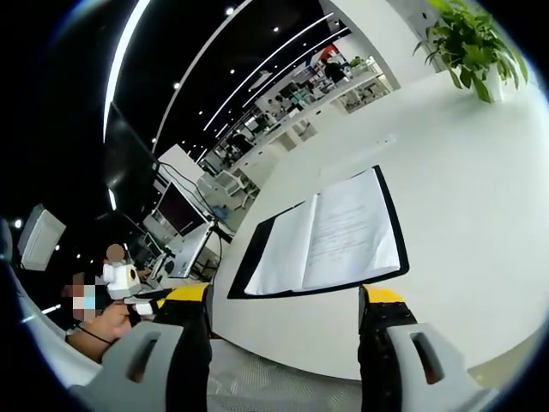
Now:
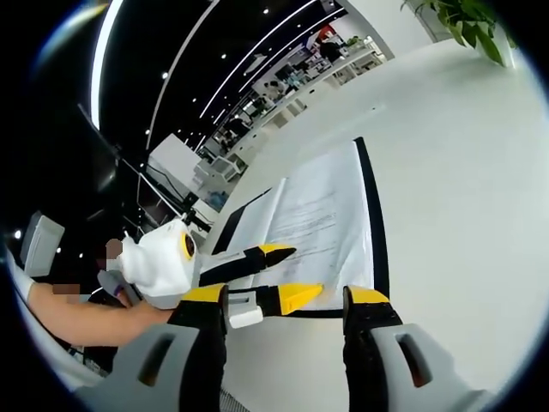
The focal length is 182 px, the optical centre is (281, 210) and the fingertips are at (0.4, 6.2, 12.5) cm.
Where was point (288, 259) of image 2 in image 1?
[334, 251]
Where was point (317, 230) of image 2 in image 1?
[354, 230]
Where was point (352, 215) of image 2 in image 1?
[379, 221]
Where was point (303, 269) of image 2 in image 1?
[346, 256]
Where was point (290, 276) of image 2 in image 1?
[338, 262]
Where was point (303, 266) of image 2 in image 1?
[346, 254]
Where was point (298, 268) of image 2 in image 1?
[343, 255]
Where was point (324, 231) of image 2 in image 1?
[359, 231]
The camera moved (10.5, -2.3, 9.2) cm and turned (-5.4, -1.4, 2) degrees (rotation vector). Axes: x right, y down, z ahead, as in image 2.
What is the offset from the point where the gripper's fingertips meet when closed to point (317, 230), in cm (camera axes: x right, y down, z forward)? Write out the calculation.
Same point in image 1: (354, 230)
Lens distortion: too large to triangulate
Depth by eye ≈ 23.9 cm
Right of the camera = (x - centre x) × depth / focal length = (317 - 281) × 23.9 / 182 = 4.7 cm
Down from the camera = (y - centre y) × depth / focal length = (230 - 210) × 23.9 / 182 = 2.6 cm
Offset = (right, down, depth) - fingertips = (4.7, 2.6, 23.9) - (0.4, 6.2, 12.5) = (4.3, -3.6, 11.4) cm
Between the fingers? no
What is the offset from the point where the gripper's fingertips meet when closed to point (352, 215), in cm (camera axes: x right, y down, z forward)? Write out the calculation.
Same point in image 1: (379, 221)
Lens distortion: too large to triangulate
Depth by eye ≈ 20.8 cm
Right of the camera ≈ 8.6 cm
Down from the camera ≈ 0.7 cm
Offset = (right, down, depth) - fingertips = (8.6, 0.7, 20.8) - (0.4, 6.2, 12.5) = (8.2, -5.5, 8.3) cm
Between the fingers? no
